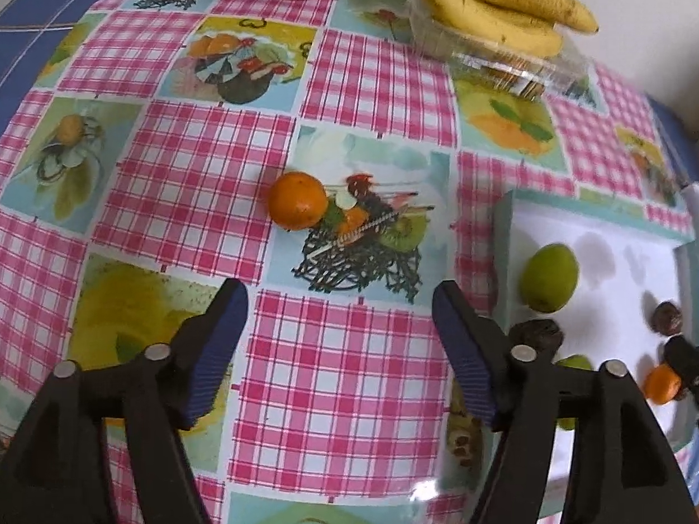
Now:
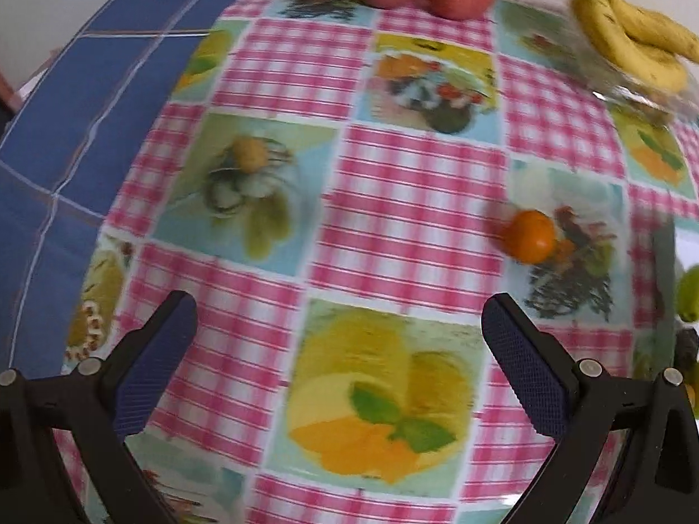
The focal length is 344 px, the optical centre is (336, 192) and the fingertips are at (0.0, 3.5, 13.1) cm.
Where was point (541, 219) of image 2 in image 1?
[301, 180]
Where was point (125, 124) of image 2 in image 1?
[0, 109]
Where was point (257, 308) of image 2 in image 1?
[56, 261]
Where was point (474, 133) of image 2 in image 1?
[266, 102]
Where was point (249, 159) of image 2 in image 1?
[65, 134]
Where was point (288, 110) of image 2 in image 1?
[109, 91]
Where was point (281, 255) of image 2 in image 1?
[78, 216]
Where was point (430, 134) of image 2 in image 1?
[219, 105]
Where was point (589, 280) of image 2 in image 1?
[387, 254]
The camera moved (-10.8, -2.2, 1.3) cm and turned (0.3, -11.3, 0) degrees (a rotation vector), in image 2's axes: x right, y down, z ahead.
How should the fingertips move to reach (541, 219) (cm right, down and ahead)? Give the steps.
Match in image 1: (301, 180)
Lens distortion: too large to triangulate
Depth by eye ≈ 18.7 cm
Right of the camera ≈ 12.8 cm
Down from the camera ≈ 1.7 cm
Offset = (right, down, depth) − fingertips = (12.8, 1.7, 18.7) − (0.0, 3.5, 13.1) = (12.8, -1.8, 5.6) cm
Is that point where the fingertips would close? no
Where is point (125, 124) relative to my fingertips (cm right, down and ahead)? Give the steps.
Match in image 1: (0, 109)
Lens distortion: too large to triangulate
Depth by eye ≈ 27.4 cm
Right of the camera ≈ -19.7 cm
Down from the camera ≈ -6.4 cm
Offset = (right, down, depth) − fingertips = (-19.7, -6.4, 27.4) − (0.0, 3.5, 13.1) = (-19.7, -9.9, 14.3) cm
Is that point where the fingertips would close? no
